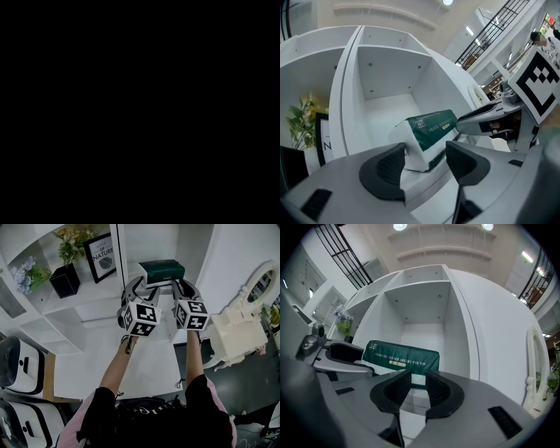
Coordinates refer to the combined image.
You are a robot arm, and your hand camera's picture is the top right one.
- I need to know which of pixel (418, 49) and pixel (487, 86) is farther from the camera.
- pixel (487, 86)
- How far do you reckon pixel (370, 114) is from pixel (487, 86), in m?
- 6.454 meters
- Could you tell me how far apart pixel (375, 90) and pixel (451, 39) really are, in m?
- 5.720 meters
- Now determine: pixel (451, 39) or pixel (370, 114), which is farther from the camera?
- pixel (451, 39)
- Checking: how far is pixel (371, 115) from my camera right now, in m?
- 0.312 meters
- From where this photo was taken, how far away is pixel (380, 90), in m?
- 0.323 meters
- I'd like the distance from the camera to pixel (375, 90). Give it in m.
- 0.311 meters
